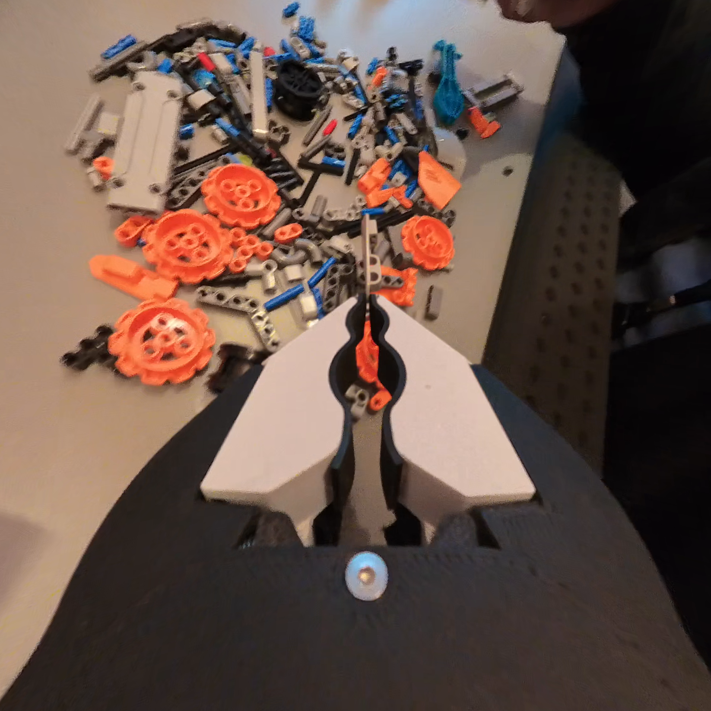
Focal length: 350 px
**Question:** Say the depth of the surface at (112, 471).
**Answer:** The depth is 154 mm.

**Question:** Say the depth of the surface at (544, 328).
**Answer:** The depth is 234 mm.

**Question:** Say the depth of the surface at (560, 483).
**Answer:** The depth is 65 mm.

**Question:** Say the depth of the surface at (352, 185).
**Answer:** The depth is 234 mm.

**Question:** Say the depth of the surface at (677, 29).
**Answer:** The depth is 239 mm.

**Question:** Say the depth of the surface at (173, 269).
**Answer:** The depth is 171 mm.

